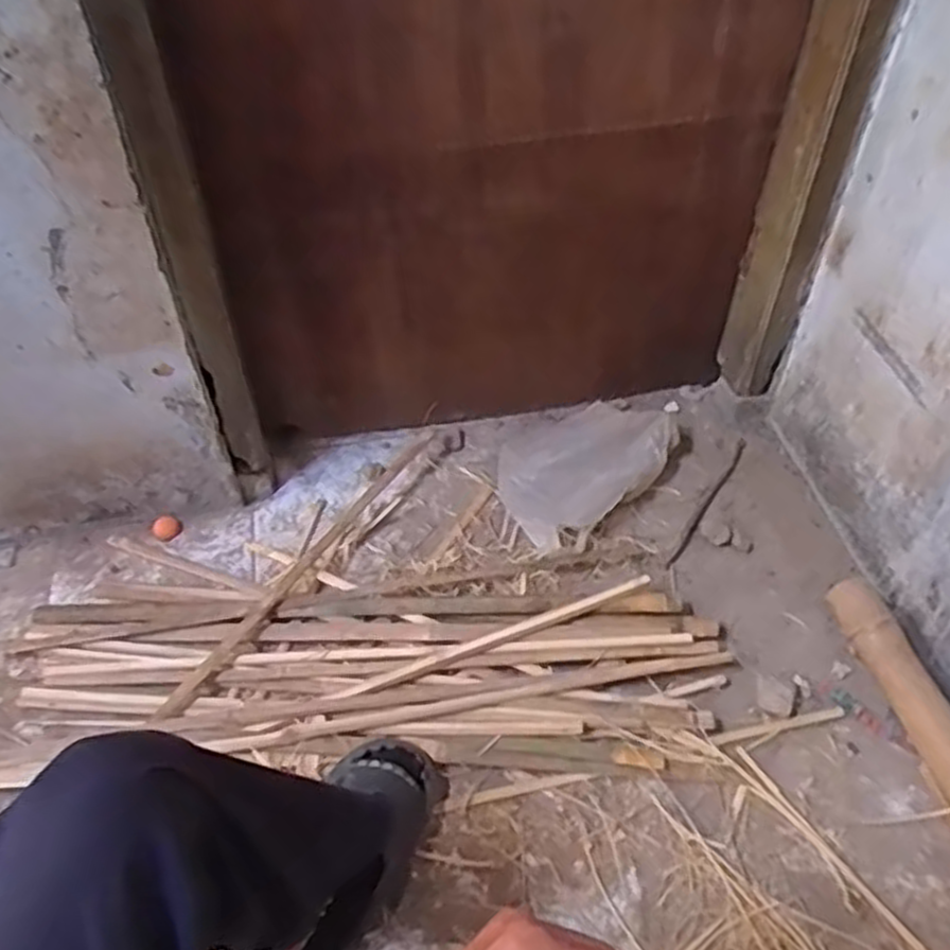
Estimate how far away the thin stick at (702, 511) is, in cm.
135.1
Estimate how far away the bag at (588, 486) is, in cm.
137.1
